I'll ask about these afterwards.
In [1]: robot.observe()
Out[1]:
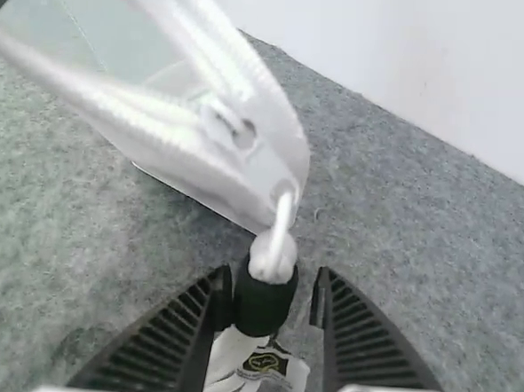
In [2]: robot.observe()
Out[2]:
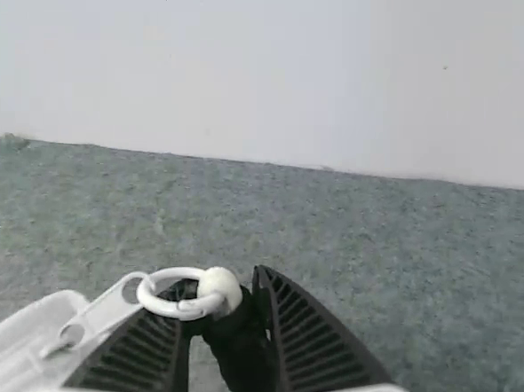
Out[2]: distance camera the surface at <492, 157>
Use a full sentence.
The range from the camera to the surface at <492, 157> is 0.426 m.
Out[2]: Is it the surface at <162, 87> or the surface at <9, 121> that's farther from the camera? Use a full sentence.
Looking at the surface at <162, 87> and the surface at <9, 121>, the one further back is the surface at <9, 121>.
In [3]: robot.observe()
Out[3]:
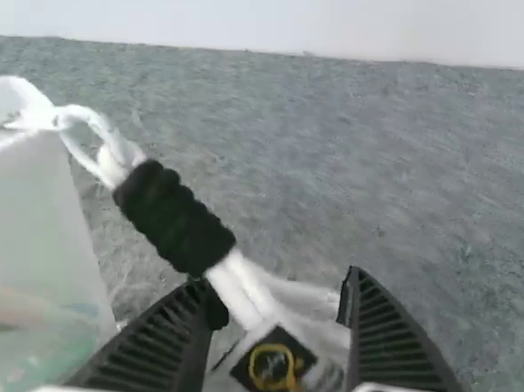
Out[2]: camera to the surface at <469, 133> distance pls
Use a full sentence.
The z-distance from the camera to the surface at <469, 133> is 0.413 m.
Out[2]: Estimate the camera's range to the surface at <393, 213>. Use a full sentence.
The surface at <393, 213> is at a depth of 0.406 m.
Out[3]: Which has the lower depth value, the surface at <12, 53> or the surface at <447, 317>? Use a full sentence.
Between the surface at <12, 53> and the surface at <447, 317>, the one closer to the camera is the surface at <447, 317>.
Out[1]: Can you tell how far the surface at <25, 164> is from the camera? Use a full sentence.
The scene depth at the surface at <25, 164> is 0.280 m.
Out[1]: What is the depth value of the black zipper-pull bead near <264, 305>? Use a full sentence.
The distance from the camera to the black zipper-pull bead near <264, 305> is 0.120 m.
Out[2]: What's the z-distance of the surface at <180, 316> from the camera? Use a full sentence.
The scene depth at the surface at <180, 316> is 0.103 m.
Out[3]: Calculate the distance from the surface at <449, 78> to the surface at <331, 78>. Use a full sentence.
Going straight from the surface at <449, 78> to the surface at <331, 78> covers 0.121 m.
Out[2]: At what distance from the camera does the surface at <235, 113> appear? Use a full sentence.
From the lens, the surface at <235, 113> is about 0.450 m away.
